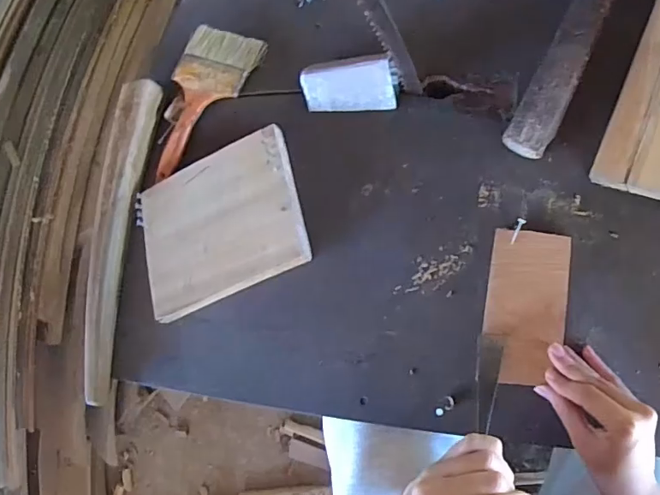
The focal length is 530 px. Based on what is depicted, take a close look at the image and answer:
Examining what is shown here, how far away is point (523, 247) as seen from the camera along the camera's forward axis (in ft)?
1.388

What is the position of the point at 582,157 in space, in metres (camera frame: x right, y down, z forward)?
(0.226, -0.091, 0.442)

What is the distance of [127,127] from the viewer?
22.14 inches

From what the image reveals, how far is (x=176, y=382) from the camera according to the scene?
535mm

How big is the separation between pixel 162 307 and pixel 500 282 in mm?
334

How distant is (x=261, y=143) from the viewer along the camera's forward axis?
1.636ft

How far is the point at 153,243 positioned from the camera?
0.537 m

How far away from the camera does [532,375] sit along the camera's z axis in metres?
0.399

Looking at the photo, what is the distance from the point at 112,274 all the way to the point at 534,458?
0.636 meters

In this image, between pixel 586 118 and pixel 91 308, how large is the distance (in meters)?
0.548

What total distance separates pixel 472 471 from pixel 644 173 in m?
0.291

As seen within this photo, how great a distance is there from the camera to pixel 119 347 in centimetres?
57.9

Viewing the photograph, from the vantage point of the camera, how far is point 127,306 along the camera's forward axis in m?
0.571

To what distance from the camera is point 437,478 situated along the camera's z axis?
321mm

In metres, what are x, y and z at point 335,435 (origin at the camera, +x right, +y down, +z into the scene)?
(0.001, 0.180, 0.488)

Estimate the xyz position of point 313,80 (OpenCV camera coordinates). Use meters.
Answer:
(-0.024, -0.167, 0.511)

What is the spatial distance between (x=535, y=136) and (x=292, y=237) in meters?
0.236
